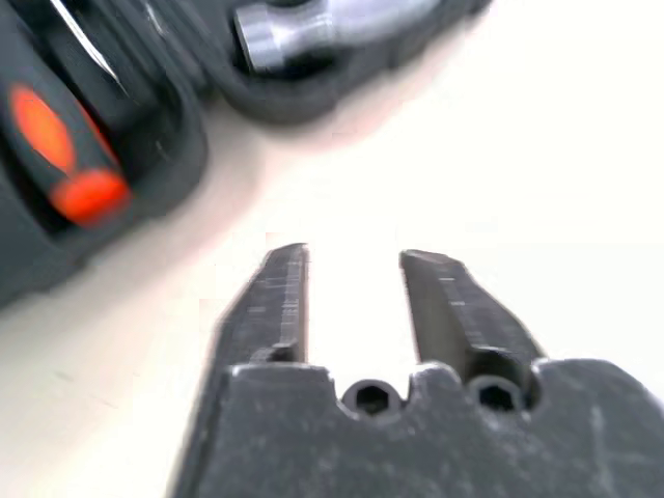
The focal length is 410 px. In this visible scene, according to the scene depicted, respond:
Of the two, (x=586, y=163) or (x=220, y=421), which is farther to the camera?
(x=586, y=163)

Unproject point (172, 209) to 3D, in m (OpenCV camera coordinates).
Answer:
(-0.057, -0.014, 0.153)

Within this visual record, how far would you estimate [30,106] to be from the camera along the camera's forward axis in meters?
0.140

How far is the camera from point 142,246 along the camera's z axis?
6.01 inches

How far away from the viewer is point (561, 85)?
0.575ft

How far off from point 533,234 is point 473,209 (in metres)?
0.024

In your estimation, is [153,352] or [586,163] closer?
[153,352]

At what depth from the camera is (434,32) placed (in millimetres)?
168

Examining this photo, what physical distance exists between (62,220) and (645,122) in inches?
8.86

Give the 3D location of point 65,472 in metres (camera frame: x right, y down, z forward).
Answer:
(-0.084, 0.073, 0.132)

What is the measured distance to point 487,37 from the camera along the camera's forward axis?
0.596ft

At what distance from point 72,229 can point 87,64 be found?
65mm

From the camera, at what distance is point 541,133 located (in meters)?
0.168

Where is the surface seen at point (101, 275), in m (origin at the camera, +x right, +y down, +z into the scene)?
(-0.082, 0.010, 0.149)

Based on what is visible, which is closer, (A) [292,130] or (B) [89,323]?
(B) [89,323]

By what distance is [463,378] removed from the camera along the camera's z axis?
0.229 feet

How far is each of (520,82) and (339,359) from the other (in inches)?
5.42

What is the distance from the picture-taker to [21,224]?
130 mm

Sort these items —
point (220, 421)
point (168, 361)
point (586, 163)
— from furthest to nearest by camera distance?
point (586, 163) → point (168, 361) → point (220, 421)

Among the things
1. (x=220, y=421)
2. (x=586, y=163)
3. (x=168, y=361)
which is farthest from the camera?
(x=586, y=163)

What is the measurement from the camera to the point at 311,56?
151mm

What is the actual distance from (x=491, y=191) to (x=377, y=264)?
54 millimetres

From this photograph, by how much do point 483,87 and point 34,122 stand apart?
0.171 meters
